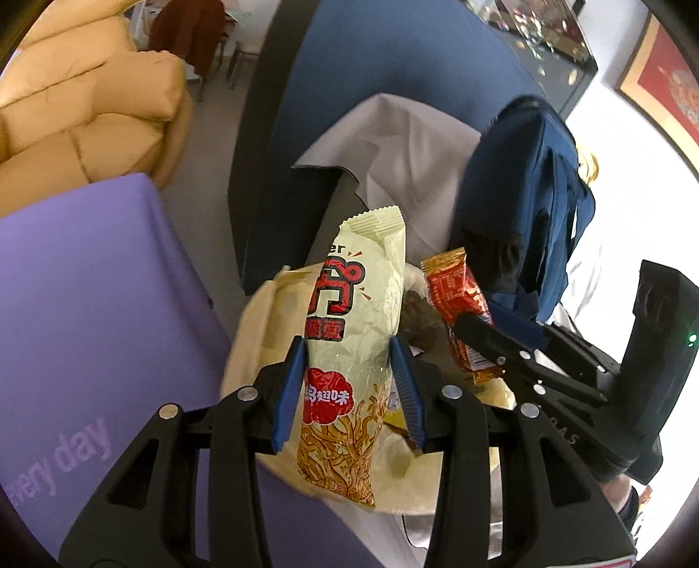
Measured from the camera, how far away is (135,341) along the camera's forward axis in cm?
15.2

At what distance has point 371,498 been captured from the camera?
0.314ft

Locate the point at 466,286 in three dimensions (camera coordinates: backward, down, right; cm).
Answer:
(-15.0, 0.4, 7.2)

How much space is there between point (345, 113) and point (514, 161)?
1.068ft

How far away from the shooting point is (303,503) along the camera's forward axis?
13.7 centimetres

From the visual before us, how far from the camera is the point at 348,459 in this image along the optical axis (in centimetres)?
9.6

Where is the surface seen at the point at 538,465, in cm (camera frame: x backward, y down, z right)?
(-4.1, 4.6, 4.7)

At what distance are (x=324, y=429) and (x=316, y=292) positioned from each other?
0.060 metres

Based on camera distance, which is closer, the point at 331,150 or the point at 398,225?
the point at 398,225

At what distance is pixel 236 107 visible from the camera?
1676mm

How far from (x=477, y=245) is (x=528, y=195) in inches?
3.49

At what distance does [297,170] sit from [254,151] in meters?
0.137

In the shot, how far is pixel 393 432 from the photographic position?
0.161 metres

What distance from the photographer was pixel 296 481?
0.127 meters

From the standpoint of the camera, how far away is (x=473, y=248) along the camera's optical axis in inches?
11.72

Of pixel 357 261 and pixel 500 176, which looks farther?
pixel 500 176

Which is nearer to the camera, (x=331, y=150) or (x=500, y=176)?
(x=500, y=176)

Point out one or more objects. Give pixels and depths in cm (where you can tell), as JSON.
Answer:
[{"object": "pale yellow snack packet", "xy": [354, 331], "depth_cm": 11.1}, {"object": "white cloth", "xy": [401, 153], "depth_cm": 35.7}, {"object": "open cream trash bag", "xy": [254, 331], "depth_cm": 18.4}, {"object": "red wrapper", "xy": [458, 306], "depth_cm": 15.2}, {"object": "purple table", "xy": [87, 306]}, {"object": "blue partition", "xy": [371, 87], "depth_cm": 39.9}]
